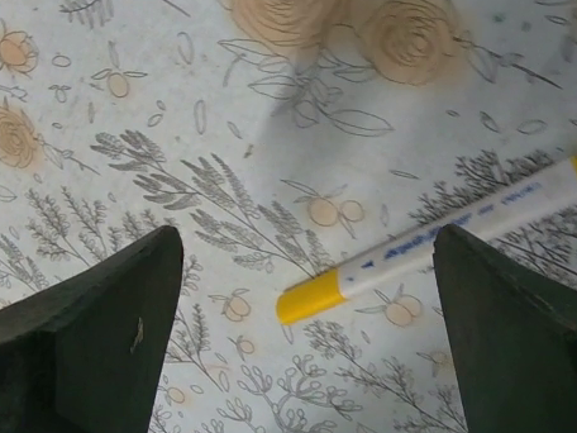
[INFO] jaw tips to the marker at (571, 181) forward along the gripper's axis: 1.5cm
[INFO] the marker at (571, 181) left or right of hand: Right
